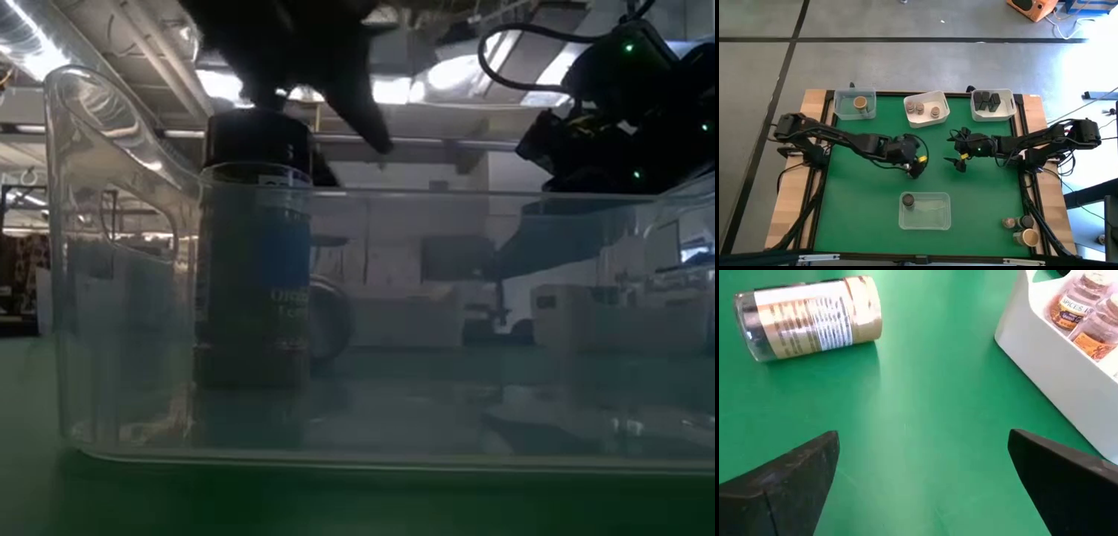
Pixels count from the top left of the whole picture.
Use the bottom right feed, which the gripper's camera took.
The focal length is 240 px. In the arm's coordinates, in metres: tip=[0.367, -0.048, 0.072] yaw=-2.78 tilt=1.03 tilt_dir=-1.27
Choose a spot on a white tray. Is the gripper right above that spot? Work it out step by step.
White tray: pixel (1053, 373)
Going straight down, the gripper lands at: (903, 495)
Gap right in the image ≈ 0.128 m
Gap up in the image ≈ 0.097 m
Image right, in the arm's axes = (cos(yaw), sin(yaw)) = (cos(-2.78), sin(-2.78)) = (-0.935, -0.354)
Image up, in the arm's axes = (-sin(yaw), cos(yaw)) = (0.354, -0.935)
Move = gap right * image right + gap up * image up = 0.128 * (-0.935, -0.354) + 0.097 * (0.354, -0.935) = (-0.085, -0.136) m
Goal = tip + move = (0.367, -0.048) + (-0.085, -0.136) = (0.282, -0.184) m
Distance to move = sqrt((-0.085)^2 + (-0.136)^2) = 0.160 m
Lined up (within 0.02 m)? 0.160 >= 0.02, so no
